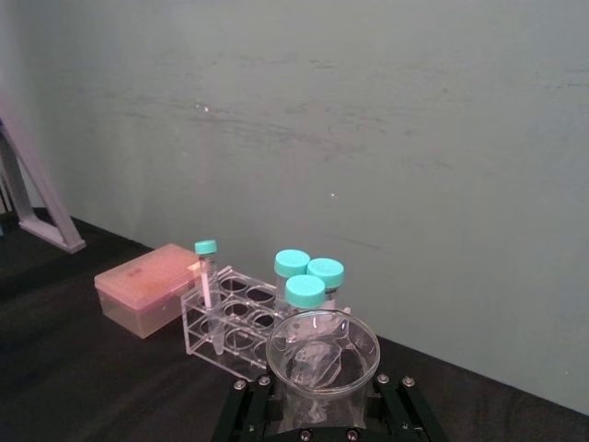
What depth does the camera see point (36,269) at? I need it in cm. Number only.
53.3

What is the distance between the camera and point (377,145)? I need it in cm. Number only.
63.4

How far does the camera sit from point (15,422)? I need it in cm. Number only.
31.7

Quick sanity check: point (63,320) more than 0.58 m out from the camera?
No.

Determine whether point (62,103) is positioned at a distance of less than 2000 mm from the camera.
Yes.

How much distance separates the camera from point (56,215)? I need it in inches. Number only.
22.0

